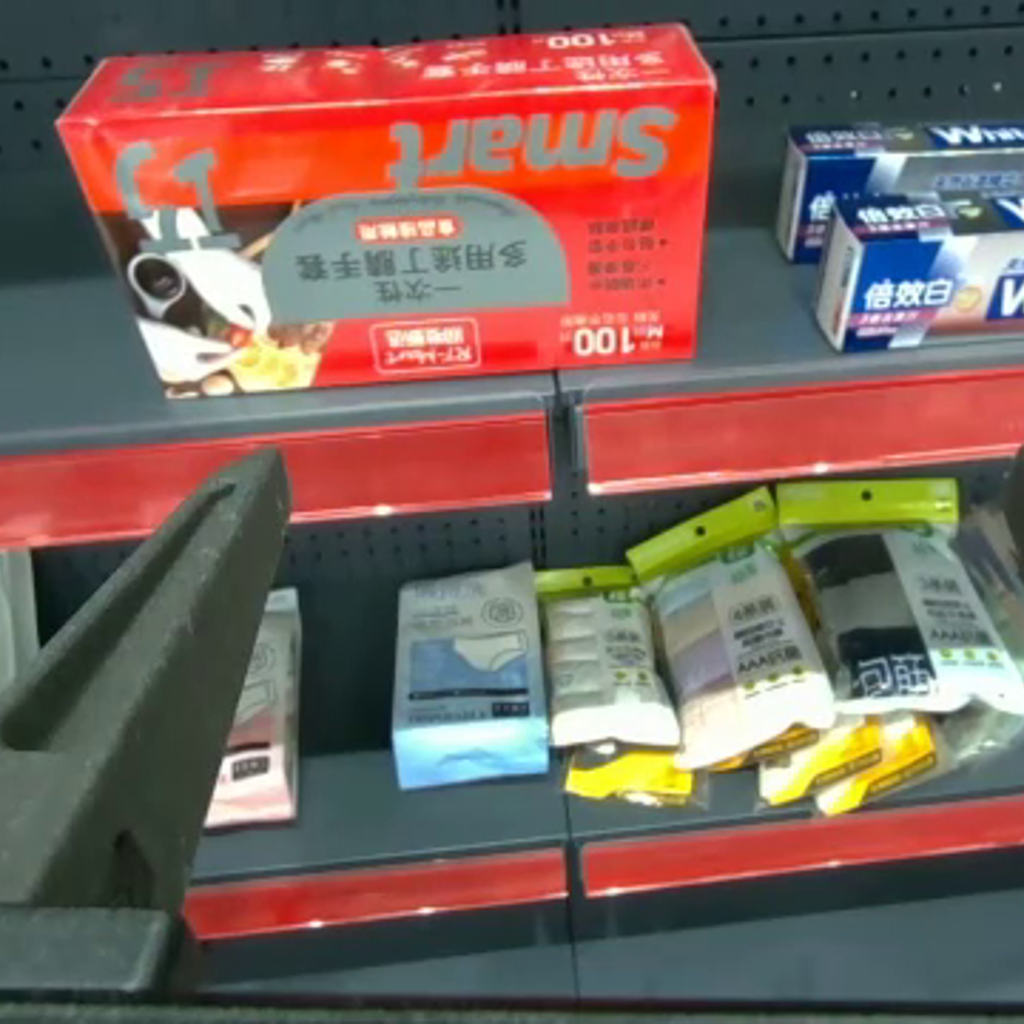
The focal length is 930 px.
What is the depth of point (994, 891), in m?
0.889
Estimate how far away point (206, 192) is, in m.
0.349
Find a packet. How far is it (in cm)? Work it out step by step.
Position in the image: (752, 684)
Edges: (690, 522), (759, 745)
Span in pixels = √((759 - 690)² + (745 - 522)²) = 233 px
True span ≈ 20.8 cm
Distance from the camera = focal length · true span / span in pixels = 930 · 20.8 / 233 = 83.0 cm
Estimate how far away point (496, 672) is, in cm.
77.8
